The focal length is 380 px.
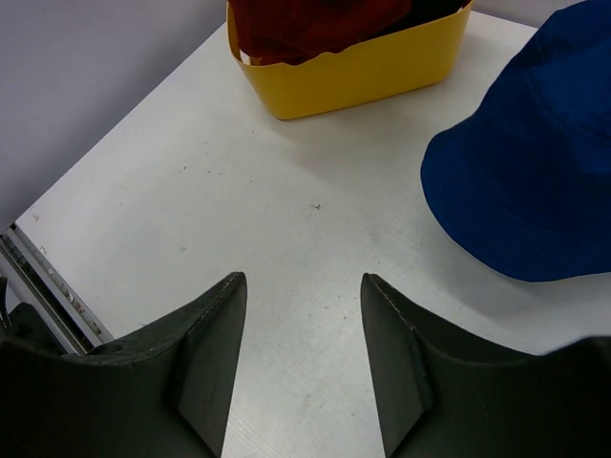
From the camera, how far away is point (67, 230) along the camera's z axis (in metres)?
0.563

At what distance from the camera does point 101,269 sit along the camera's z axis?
20.41 inches

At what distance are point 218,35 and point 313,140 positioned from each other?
1.084 ft

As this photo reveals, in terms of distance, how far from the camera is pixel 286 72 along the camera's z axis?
0.458 m

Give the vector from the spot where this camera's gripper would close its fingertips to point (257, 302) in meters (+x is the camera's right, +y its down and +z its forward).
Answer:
(-0.052, 0.071, 0.298)

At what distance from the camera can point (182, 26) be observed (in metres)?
0.692

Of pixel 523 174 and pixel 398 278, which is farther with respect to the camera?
pixel 398 278

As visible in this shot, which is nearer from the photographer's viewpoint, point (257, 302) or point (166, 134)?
point (257, 302)

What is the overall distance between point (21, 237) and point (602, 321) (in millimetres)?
772

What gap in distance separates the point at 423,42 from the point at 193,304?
452mm

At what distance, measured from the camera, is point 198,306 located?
0.104 metres

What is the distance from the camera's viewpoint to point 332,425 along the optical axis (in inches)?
14.65

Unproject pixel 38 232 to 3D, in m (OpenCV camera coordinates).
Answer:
(-0.410, 0.007, 0.575)

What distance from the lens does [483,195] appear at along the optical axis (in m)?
0.298

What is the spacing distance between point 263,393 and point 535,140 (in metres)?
0.342

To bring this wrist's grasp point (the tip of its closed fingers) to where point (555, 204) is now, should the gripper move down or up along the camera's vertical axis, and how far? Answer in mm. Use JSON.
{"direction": "up", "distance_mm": 35}

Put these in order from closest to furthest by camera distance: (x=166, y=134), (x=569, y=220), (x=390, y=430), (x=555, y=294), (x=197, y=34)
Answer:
1. (x=390, y=430)
2. (x=569, y=220)
3. (x=555, y=294)
4. (x=166, y=134)
5. (x=197, y=34)

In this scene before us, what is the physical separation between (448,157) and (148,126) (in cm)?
49.9

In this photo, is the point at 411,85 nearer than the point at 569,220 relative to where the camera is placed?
No

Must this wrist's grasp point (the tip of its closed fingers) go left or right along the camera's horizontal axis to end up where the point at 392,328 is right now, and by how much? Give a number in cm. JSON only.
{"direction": "right", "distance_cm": 2.5}

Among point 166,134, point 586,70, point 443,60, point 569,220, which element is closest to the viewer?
point 586,70

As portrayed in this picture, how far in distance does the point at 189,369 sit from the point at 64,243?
0.577 metres

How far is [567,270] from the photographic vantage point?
0.967 feet

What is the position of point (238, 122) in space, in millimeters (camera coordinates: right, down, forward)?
(-101, -163, 582)

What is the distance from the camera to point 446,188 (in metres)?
0.322

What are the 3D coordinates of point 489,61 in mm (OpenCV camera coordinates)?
(264, -237, 530)

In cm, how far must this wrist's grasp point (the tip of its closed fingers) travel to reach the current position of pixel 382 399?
5.8
